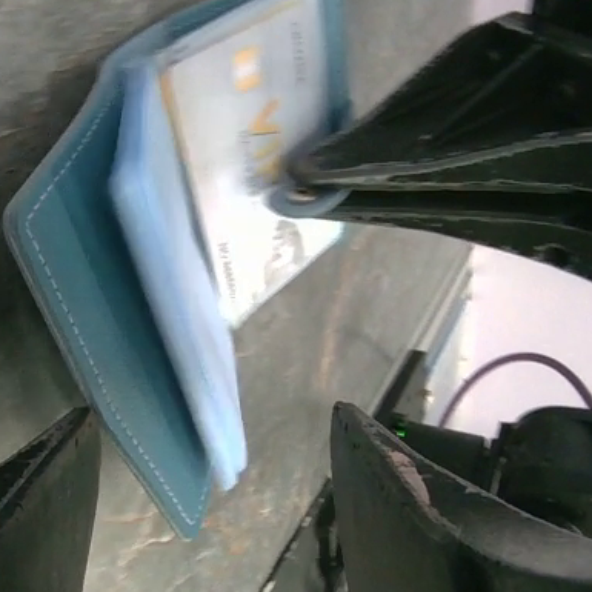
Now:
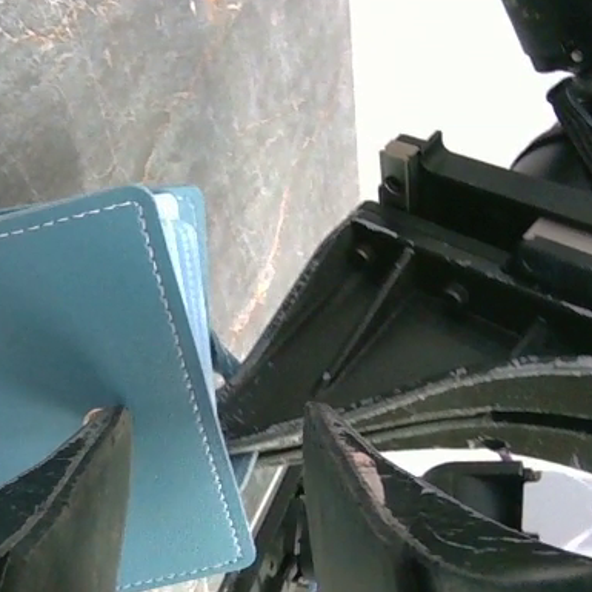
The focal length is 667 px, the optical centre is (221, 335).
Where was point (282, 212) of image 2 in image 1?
hidden
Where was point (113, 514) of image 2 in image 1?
on the gripper
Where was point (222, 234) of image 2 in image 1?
hidden
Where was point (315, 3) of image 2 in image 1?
out of view
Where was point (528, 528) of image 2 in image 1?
out of view
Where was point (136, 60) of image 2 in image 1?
out of view
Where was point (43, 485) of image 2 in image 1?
on the gripper
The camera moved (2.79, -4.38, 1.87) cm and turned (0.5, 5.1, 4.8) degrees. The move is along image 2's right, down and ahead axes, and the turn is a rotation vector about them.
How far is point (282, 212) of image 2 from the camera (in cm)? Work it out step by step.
Same point in image 1: hidden, so can't triangulate
Depth: about 39.5 cm
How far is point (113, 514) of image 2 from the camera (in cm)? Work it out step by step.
Same point in image 1: it moves with the camera, so can't triangulate
Depth: about 11.6 cm
